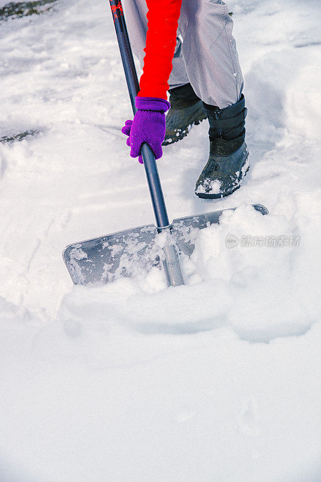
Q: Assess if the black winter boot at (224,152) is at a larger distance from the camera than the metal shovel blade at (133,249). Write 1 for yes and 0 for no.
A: 1
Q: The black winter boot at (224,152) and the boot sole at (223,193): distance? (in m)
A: 0.12 meters
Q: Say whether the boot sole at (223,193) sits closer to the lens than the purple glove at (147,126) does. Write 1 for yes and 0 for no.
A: 0
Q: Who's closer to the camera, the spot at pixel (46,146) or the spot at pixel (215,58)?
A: the spot at pixel (215,58)
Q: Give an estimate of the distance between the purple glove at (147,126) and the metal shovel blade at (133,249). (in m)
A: 0.29 meters
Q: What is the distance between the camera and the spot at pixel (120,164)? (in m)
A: 1.79 meters
